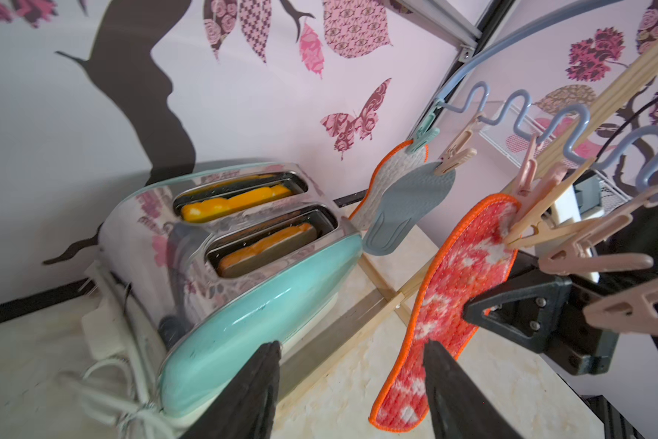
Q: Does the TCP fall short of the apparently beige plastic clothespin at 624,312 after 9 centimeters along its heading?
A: no
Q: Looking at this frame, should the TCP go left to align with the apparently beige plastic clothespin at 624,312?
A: no
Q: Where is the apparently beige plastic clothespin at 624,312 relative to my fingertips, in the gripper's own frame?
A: right 18.1 centimeters, then down 3.9 centimeters, then forward 5.6 centimeters
